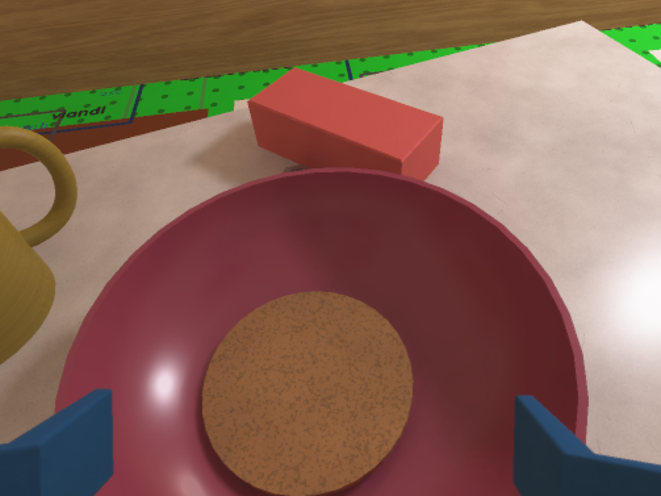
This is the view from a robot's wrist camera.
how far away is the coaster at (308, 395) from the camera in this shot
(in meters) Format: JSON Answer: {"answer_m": 0.196}
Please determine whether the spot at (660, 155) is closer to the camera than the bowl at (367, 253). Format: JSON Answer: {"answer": false}
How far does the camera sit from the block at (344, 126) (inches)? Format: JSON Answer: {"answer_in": 10.5}
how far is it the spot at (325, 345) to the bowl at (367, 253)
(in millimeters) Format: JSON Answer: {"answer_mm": 51}
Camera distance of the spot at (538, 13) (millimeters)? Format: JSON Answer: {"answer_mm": 609}
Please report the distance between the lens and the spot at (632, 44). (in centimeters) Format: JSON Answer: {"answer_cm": 36.7}
